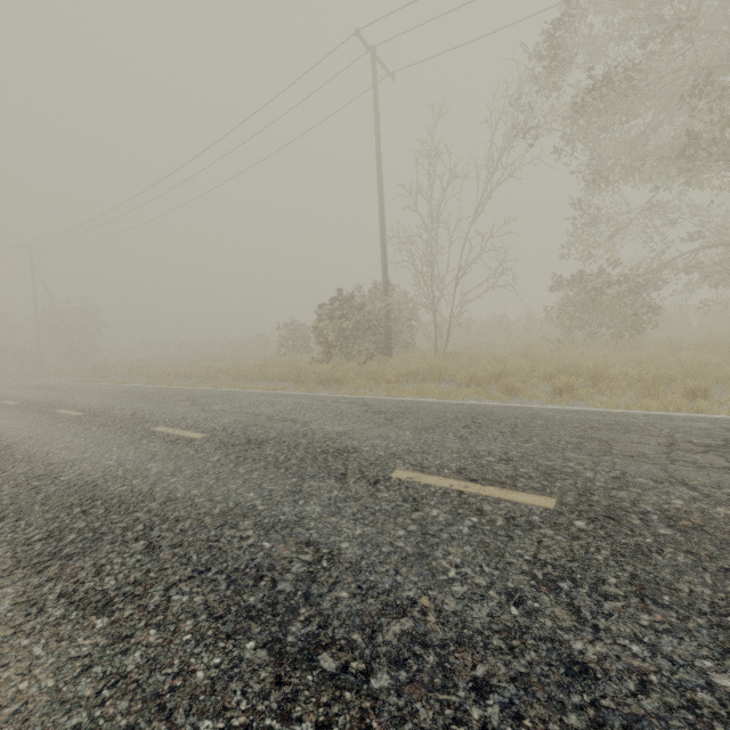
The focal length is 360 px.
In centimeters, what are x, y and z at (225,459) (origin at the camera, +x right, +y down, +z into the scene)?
(-179, 120, 467)

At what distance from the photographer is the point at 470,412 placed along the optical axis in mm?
6082

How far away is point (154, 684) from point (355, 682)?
0.98 meters

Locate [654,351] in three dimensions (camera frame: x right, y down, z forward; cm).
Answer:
(845, -38, 1067)

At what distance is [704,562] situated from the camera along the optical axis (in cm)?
215

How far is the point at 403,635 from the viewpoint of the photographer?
6.14ft

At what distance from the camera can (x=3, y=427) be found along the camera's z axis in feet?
26.2

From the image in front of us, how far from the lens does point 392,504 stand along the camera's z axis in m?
3.15

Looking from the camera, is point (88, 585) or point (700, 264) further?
point (700, 264)

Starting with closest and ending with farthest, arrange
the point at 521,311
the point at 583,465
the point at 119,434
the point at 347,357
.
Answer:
1. the point at 583,465
2. the point at 119,434
3. the point at 347,357
4. the point at 521,311

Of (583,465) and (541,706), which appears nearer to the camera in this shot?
(541,706)

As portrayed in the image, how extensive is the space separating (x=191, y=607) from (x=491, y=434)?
377cm

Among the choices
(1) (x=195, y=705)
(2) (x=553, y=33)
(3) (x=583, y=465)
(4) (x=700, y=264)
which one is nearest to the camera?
(1) (x=195, y=705)

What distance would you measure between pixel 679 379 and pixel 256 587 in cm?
836

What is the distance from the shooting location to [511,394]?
8055 mm

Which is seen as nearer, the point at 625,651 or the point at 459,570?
the point at 625,651

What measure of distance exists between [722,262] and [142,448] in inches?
657

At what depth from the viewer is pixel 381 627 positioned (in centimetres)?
193

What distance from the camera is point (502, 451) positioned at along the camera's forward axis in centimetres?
414

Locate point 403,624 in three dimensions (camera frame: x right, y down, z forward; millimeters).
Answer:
(203, 1377, 1937)

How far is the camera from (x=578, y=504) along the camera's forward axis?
2.88 meters

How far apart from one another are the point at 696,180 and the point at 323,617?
40.3 ft
